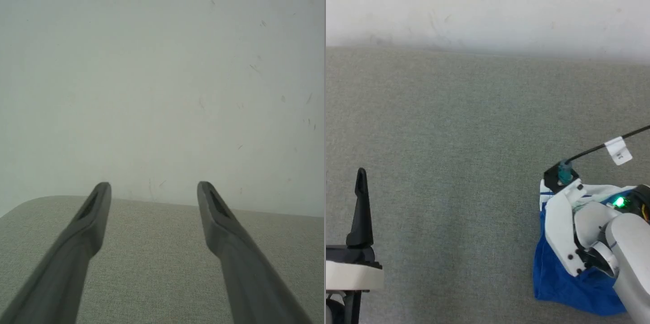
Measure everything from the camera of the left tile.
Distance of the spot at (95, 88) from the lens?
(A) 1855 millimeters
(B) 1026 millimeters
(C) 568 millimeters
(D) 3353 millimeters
(C)
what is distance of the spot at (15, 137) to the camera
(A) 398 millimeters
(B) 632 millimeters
(B)
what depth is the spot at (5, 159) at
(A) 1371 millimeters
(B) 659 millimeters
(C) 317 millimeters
(B)
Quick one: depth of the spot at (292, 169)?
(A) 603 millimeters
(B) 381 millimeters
(A)
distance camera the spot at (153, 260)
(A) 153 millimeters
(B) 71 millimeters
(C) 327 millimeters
(C)
